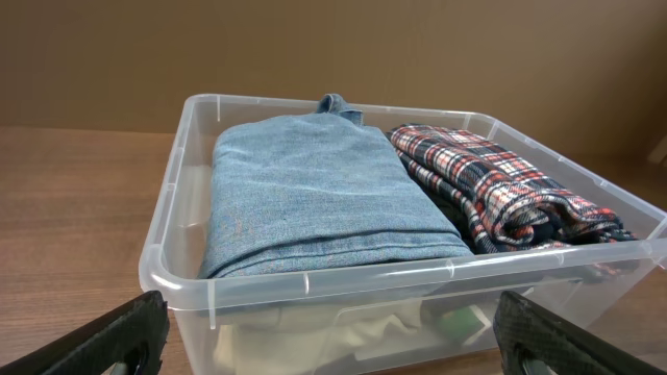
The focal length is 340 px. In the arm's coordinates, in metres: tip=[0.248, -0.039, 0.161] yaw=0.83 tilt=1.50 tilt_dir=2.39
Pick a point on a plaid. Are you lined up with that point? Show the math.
Plaid: at (526, 214)
Going straight down, the gripper lands: below the picture
Offset right in the picture ≈ 0.146 m
Offset up in the picture ≈ 0.136 m
Picture right, in the arm's axes = (cos(yaw), sin(yaw)) = (cos(0.83), sin(0.83)) = (0.675, 0.738)
Picture up, in the arm's axes = (-sin(yaw), cos(yaw)) = (-0.738, 0.675)
Move = offset right · picture right + offset up · picture up = 0.146 · (0.675, 0.738) + 0.136 · (-0.738, 0.675) = (-0.002, 0.200) m
Goal = tip + move = (0.248, -0.039) + (-0.002, 0.200) = (0.246, 0.161) m
Distance to move = √((-0.002)² + 0.200²) = 0.200 m
Lined up (within 0.02 m)? 0.200 ≥ 0.02, so no
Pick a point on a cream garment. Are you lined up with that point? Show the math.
Cream garment: at (276, 342)
Going straight down, the gripper lands: below the picture
Offset right in the picture ≈ -0.018 m
Offset up in the picture ≈ 0.065 m
Picture right, in the arm's axes = (cos(yaw), sin(yaw)) = (cos(0.83), sin(0.83)) = (0.675, 0.738)
Picture up, in the arm's axes = (-sin(yaw), cos(yaw)) = (-0.738, 0.675)
Move = offset right · picture right + offset up · picture up = -0.018 · (0.675, 0.738) + 0.065 · (-0.738, 0.675) = (-0.060, 0.031) m
Goal = tip + move = (0.248, -0.039) + (-0.060, 0.031) = (0.188, -0.008) m
Distance to move = √((-0.060)² + 0.031²) = 0.068 m
Lined up (within 0.02 m)? 0.068 ≥ 0.02, so no
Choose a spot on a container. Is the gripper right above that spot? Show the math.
Container: at (369, 318)
Going straight down, the gripper lands: below the picture
Offset right in the picture ≈ 0.037 m
Offset up in the picture ≈ 0.078 m
Picture right, in the arm's axes = (cos(yaw), sin(yaw)) = (cos(0.83), sin(0.83)) = (0.675, 0.738)
Picture up, in the arm's axes = (-sin(yaw), cos(yaw)) = (-0.738, 0.675)
Move = offset right · picture right + offset up · picture up = 0.037 · (0.675, 0.738) + 0.078 · (-0.738, 0.675) = (-0.033, 0.080) m
Goal = tip + move = (0.248, -0.039) + (-0.033, 0.080) = (0.215, 0.041) m
Distance to move = √((-0.033)² + 0.080²) = 0.087 m
Lined up (within 0.02 m)? 0.087 ≥ 0.02, so no
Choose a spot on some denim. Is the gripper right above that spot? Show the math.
Denim: at (320, 206)
Going straight down, the gripper lands: below the picture
Offset right in the picture ≈ -0.002 m
Offset up in the picture ≈ 0.131 m
Picture right, in the arm's axes = (cos(yaw), sin(yaw)) = (cos(0.83), sin(0.83)) = (0.675, 0.738)
Picture up, in the arm's axes = (-sin(yaw), cos(yaw)) = (-0.738, 0.675)
Move = offset right · picture right + offset up · picture up = -0.002 · (0.675, 0.738) + 0.131 · (-0.738, 0.675) = (-0.098, 0.087) m
Goal = tip + move = (0.248, -0.039) + (-0.098, 0.087) = (0.150, 0.048) m
Distance to move = √((-0.098)² + 0.087²) = 0.131 m
Lined up (within 0.02 m)? 0.131 ≥ 0.02, so no
